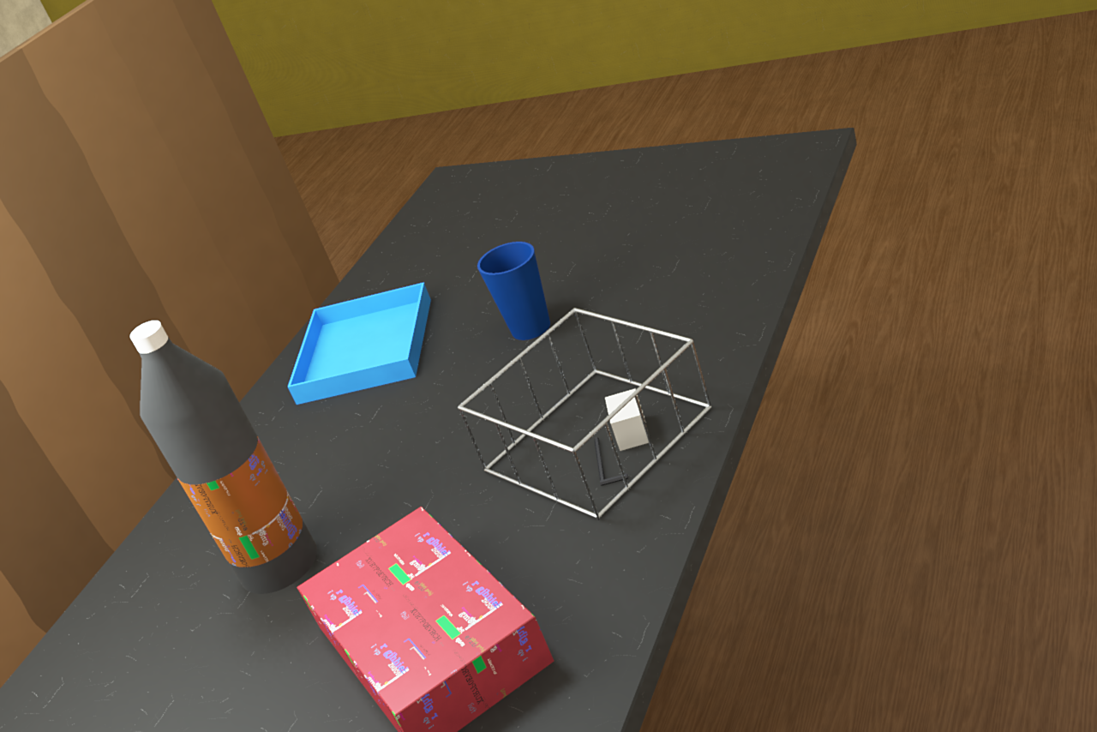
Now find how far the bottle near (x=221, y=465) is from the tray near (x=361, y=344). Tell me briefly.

Straight line: 0.47 m.

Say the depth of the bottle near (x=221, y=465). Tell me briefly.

Somewhere near 1.21 m.

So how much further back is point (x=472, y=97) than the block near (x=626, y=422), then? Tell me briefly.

Depth difference is 2.94 m.

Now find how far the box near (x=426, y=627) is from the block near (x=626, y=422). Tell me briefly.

Roughly 0.32 m.

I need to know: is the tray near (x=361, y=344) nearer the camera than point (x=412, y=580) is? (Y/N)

N

